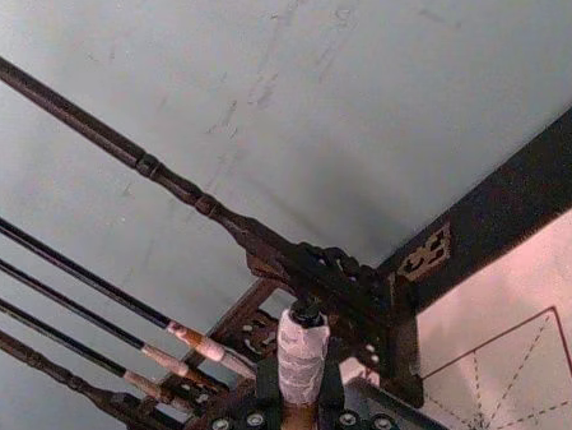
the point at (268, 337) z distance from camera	35 centimeters
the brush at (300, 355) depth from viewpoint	14 centimeters
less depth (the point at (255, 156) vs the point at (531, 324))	the point at (531, 324)
